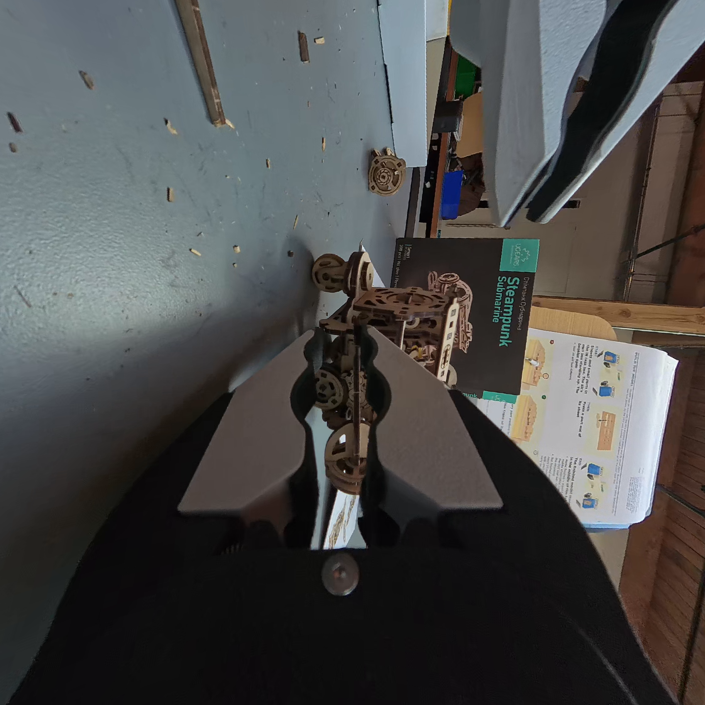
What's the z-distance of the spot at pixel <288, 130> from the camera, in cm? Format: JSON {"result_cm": 13.4}
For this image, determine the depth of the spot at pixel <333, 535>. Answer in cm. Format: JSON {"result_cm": 27.7}
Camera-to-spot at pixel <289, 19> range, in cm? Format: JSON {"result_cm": 12.5}
